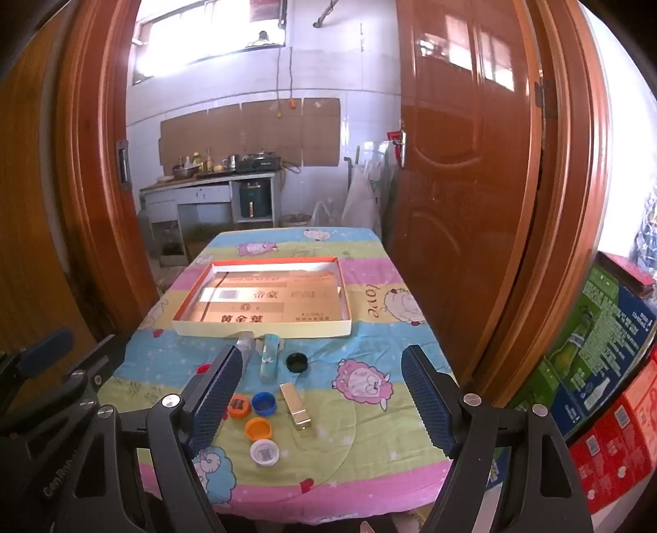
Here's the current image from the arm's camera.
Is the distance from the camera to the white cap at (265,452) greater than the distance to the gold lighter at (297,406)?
No
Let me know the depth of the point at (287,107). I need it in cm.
Around 186.7 centimeters
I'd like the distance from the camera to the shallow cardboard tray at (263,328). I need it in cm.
Around 38.0 centimeters
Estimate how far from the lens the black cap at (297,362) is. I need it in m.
Around 0.345 meters
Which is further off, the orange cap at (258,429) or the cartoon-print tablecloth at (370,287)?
The cartoon-print tablecloth
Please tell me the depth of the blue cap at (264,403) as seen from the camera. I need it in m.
Around 0.282 meters
